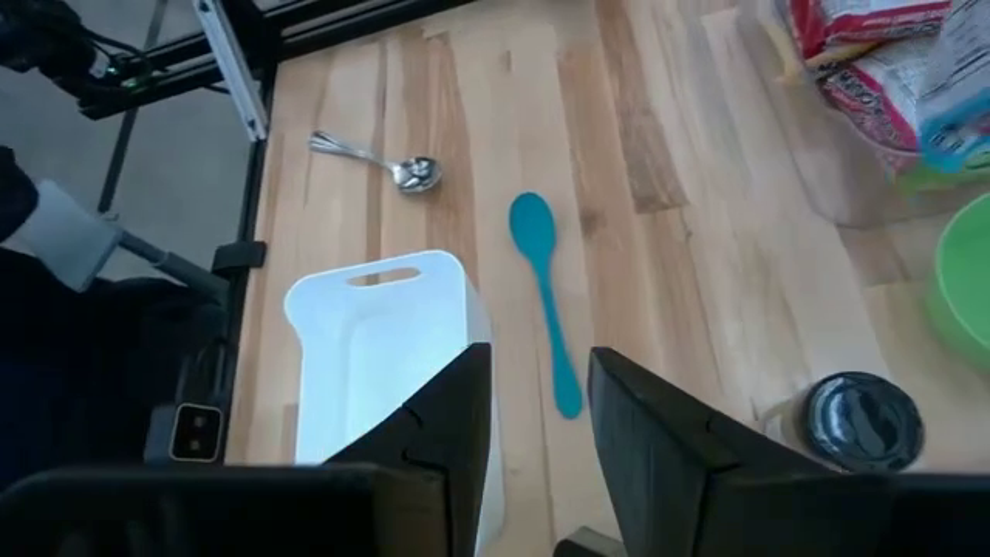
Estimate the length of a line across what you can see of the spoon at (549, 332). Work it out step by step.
Physical span ≈ 17.8 cm
Opposite edges: (526, 192), (563, 416)
Apparent span = sqrt((563 - 526)^2 + (416 - 192)^2) = 227 px
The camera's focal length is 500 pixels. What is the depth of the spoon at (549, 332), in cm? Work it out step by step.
Distance = focal length * physical span / apparent span = 500 * 17.8 / 227 = 39.2 cm
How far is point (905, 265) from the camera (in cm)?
32.8
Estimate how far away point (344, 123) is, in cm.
52.5
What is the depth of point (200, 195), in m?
1.846
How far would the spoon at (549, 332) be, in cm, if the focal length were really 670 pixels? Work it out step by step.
Distance = focal length * physical span / apparent span = 670 * 17.8 / 227 = 52.5 cm
